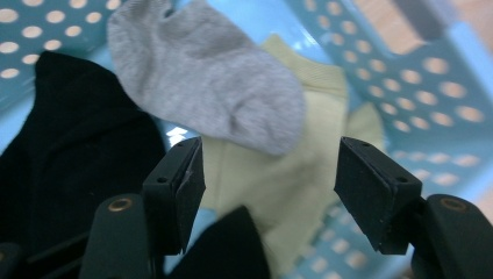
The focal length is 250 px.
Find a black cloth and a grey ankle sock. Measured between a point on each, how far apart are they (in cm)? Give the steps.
Black cloth: at (84, 152), depth ≈ 15.6 cm
Grey ankle sock: at (198, 74), depth ≈ 16.9 cm
Offset across the image ≈ 8.6 cm
Depth offset = 16.9 - 15.6 = 1.3 cm
Total distance = √(offset across the image² + depth offset²) = √(8.6² + 1.3²) = 8.7 cm
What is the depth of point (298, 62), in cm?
17.8
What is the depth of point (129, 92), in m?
0.16
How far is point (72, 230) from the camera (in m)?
0.16
